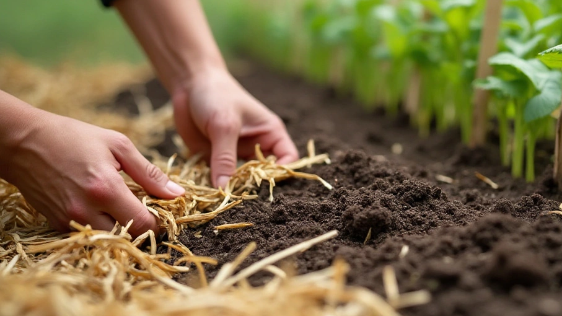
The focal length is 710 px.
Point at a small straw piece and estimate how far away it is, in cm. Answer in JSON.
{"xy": [278, 258], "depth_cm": 61.4}
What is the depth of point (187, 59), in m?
0.92
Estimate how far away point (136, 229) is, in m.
0.72
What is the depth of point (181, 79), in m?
0.93
